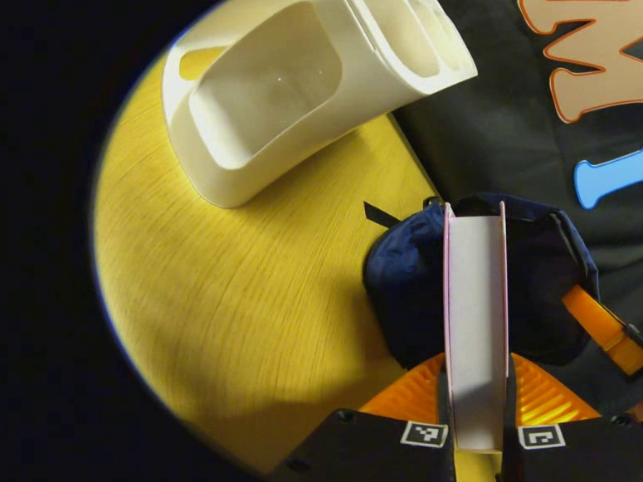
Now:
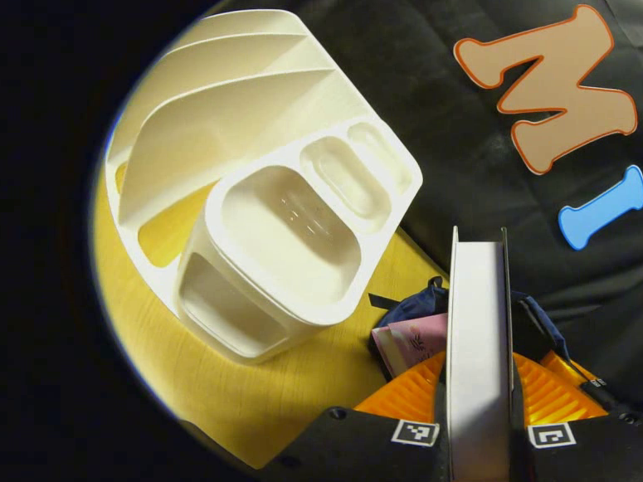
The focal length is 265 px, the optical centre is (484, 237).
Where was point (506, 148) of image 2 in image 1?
[541, 90]
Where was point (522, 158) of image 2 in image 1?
[554, 103]
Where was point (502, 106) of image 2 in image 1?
[548, 51]
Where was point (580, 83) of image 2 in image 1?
[622, 50]
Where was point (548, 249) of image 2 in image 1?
[559, 200]
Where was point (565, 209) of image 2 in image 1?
[583, 163]
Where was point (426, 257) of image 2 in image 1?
[433, 188]
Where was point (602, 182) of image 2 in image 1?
[622, 146]
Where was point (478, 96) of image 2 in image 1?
[528, 39]
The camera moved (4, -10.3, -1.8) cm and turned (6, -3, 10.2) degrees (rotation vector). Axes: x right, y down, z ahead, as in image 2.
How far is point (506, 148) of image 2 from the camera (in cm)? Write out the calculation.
Same point in image 1: (541, 90)
Lens distortion: too large to triangulate
Estimated depth ≈ 49.2 cm
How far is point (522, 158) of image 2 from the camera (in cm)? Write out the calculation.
Same point in image 1: (554, 103)
Lens distortion: too large to triangulate
Estimated depth ≈ 51.2 cm
